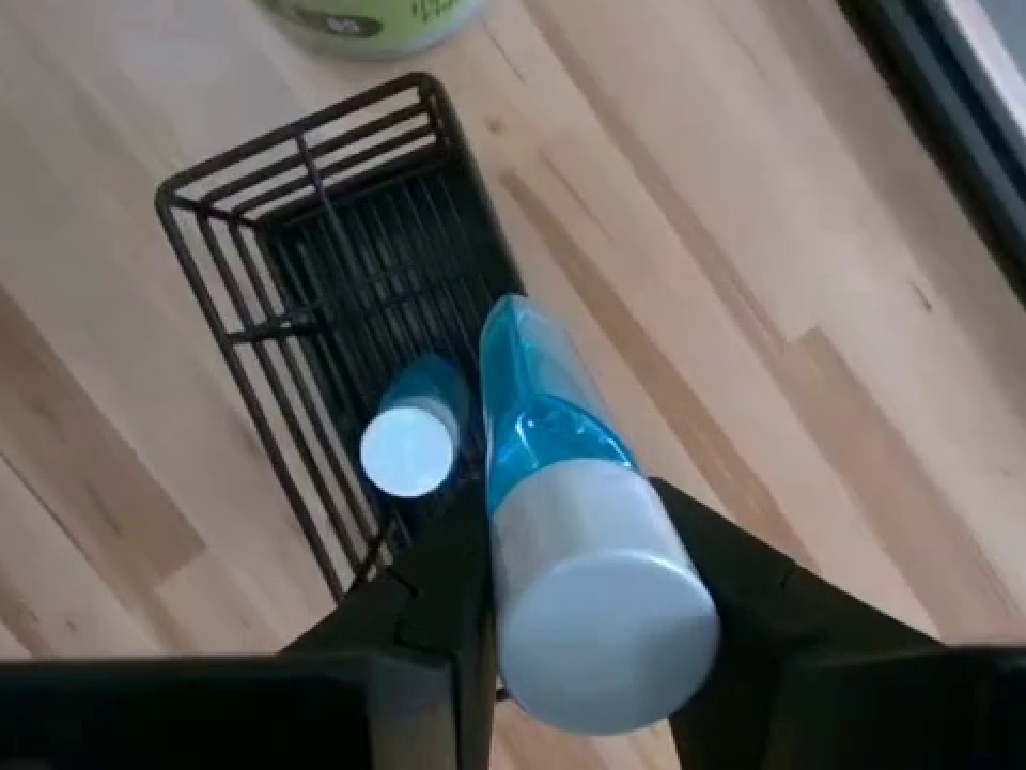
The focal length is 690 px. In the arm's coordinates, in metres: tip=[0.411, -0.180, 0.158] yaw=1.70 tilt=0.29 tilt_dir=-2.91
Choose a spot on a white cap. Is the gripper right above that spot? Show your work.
White cap: pixel (608, 621)
Going straight down, the gripper lands at: (577, 502)
Gap right in the picture ≈ 0.001 m
Gap up in the picture ≈ -0.002 m
Picture right, in the arm's axes = (cos(yaw), sin(yaw)) = (cos(1.70), sin(1.70)) = (-0.129, 0.992)
Picture up, in the arm's axes = (-sin(yaw), cos(yaw)) = (-0.992, -0.129)
Move = gap right × picture right + gap up × picture up = 0.001 × (-0.129, 0.992) + (-0.002) × (-0.992, -0.129) = (0.002, 0.001) m
Goal = tip + move = (0.411, -0.180) + (0.002, 0.001) = (0.413, -0.179) m
Length of the move = √(0.002² + 0.001²) = 0.002 m
Lined up (within 0.02 m)? 0.002 < 0.02, so yes
